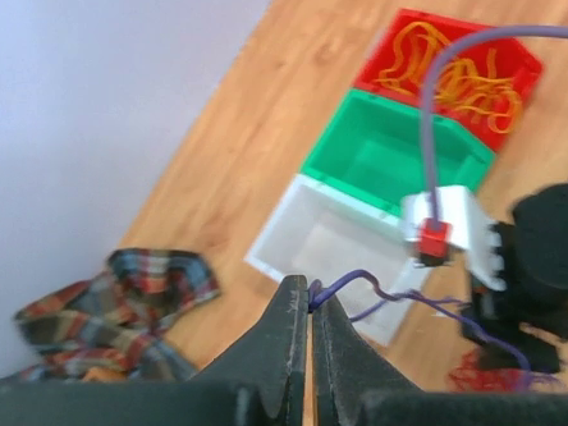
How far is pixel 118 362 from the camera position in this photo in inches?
27.50

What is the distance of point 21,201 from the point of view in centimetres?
70.7

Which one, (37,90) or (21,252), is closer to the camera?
(37,90)

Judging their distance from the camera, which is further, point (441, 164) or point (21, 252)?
point (21, 252)

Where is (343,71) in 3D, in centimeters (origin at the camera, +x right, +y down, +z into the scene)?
(8.4, -19.9, 77.7)

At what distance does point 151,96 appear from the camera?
2.607 ft

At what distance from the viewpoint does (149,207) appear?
84.4 centimetres

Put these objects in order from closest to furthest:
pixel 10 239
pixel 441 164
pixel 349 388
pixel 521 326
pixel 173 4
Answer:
1. pixel 349 388
2. pixel 521 326
3. pixel 441 164
4. pixel 10 239
5. pixel 173 4

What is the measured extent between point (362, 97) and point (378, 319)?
0.26 metres

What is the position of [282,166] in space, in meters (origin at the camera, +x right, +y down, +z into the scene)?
(-0.002, -0.063, 0.762)

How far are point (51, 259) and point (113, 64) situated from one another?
0.28 meters

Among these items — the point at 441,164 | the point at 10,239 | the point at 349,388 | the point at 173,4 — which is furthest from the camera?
the point at 173,4

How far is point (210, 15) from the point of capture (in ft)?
2.69

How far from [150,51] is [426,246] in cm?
55.2

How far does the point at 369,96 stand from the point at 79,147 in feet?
1.26

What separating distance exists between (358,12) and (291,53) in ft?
0.38

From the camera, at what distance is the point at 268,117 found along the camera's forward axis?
80.8 centimetres

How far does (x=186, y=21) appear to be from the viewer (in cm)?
79.3

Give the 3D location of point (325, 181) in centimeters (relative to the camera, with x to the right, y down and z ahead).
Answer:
(4.8, -3.6, 62.7)

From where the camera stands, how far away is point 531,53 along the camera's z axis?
605 millimetres

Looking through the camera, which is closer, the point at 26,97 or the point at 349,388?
the point at 349,388

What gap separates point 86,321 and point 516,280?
1.877ft

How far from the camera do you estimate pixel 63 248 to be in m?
0.78
